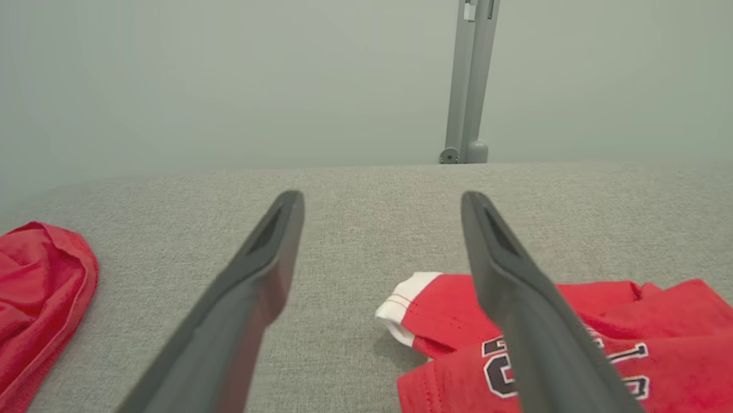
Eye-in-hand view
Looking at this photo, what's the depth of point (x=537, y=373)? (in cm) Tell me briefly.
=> From the lens, point (x=537, y=373) is about 6.5 cm away.
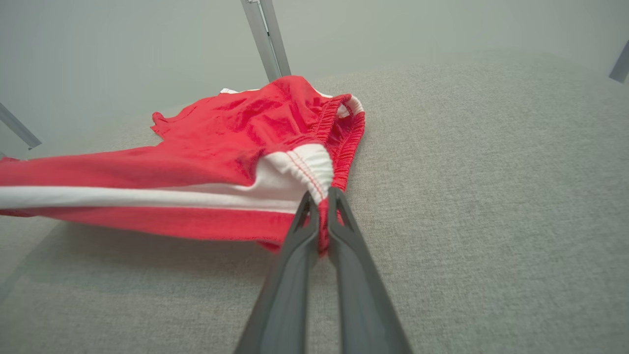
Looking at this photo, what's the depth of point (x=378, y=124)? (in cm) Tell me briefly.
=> From the lens, point (x=378, y=124) is about 24.5 cm away.
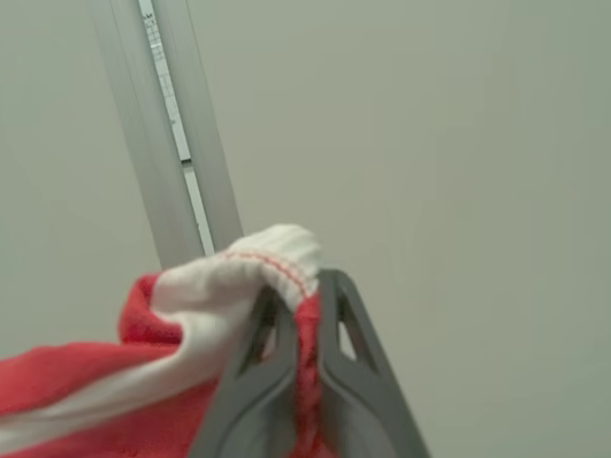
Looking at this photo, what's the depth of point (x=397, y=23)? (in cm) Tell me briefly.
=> From the lens, point (x=397, y=23) is about 44.5 cm away.
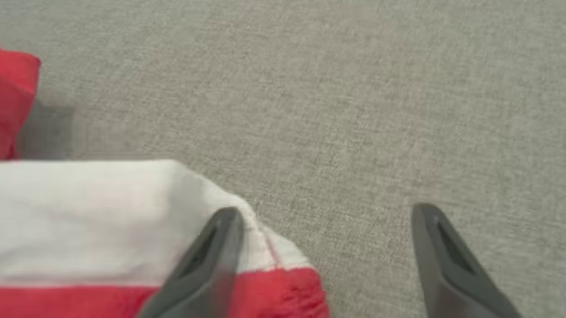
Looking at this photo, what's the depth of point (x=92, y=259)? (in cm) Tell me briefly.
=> From the lens, point (x=92, y=259) is about 9.0 cm away.
